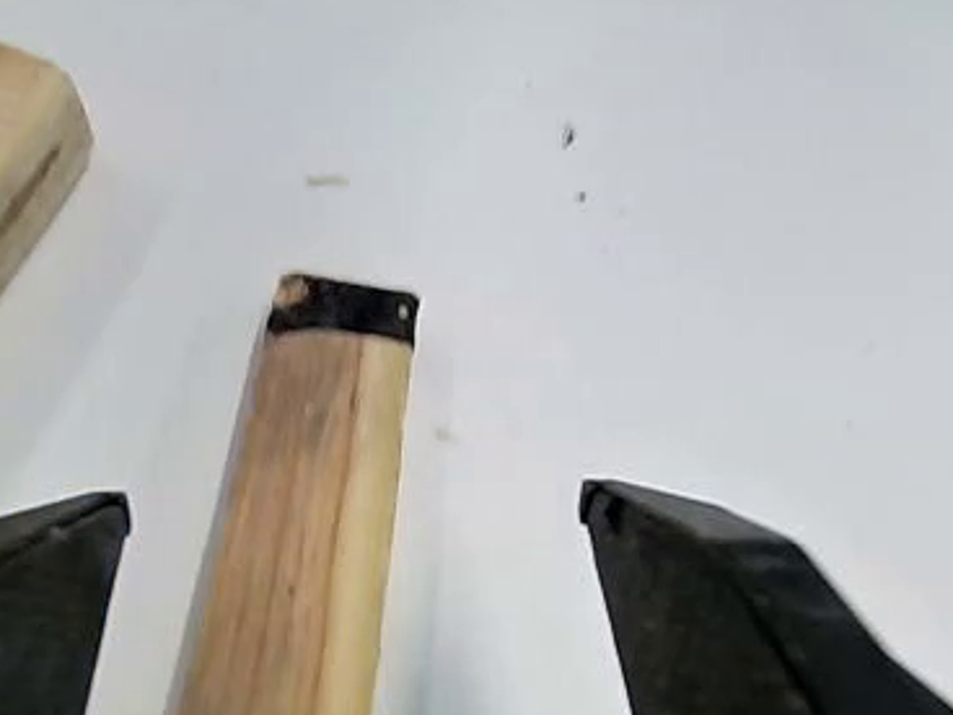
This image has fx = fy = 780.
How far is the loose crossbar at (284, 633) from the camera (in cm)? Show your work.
Physical span ≈ 2.7 cm
Edge pixels: (192, 624), (380, 644)
Apparent span = √((380 - 192)² + (644 - 624)²) = 189 px
Depth = focal length · physical span / apparent span = 780 · 2.7 / 189 = 11.1 cm
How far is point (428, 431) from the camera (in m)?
0.147
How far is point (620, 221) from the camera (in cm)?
17.7
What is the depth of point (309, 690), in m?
0.106
